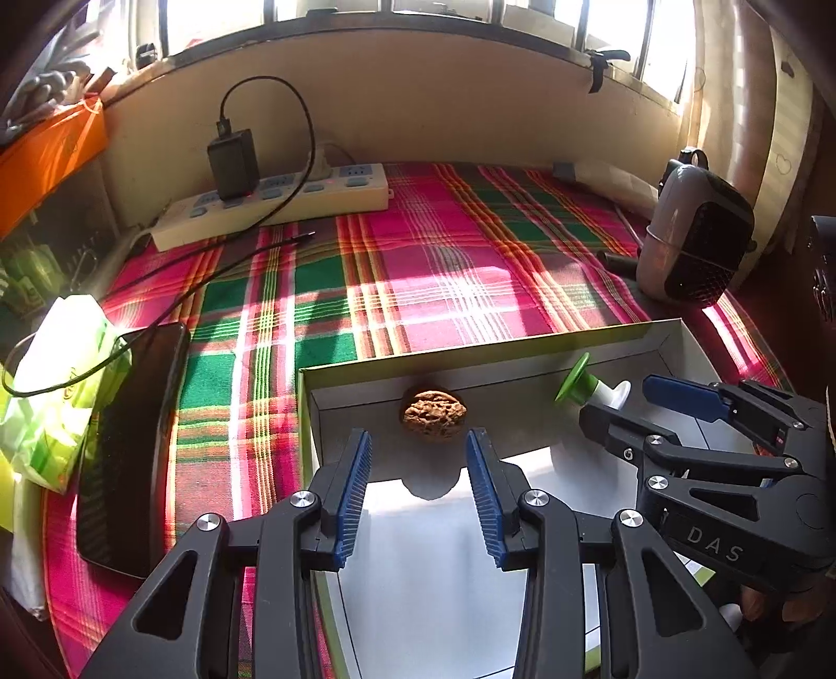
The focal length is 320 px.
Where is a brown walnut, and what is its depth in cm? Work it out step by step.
Pixel: (432, 413)
Edges: (407, 404), (463, 421)
Span in pixels = √((463 − 407)² + (421 − 404)²) = 59 px
Physical span ≈ 2.5 cm
Distance from the camera = focal length × physical span ÷ span in pixels = 320 × 2.5 ÷ 59 = 13.6 cm
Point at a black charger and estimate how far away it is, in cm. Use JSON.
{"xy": [233, 162], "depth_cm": 22.7}
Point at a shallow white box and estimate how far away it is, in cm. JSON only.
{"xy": [523, 361], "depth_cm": 15.9}
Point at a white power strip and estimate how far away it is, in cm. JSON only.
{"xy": [269, 203], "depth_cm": 25.4}
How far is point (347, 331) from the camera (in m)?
0.189
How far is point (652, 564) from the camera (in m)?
0.048
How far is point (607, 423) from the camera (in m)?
0.125
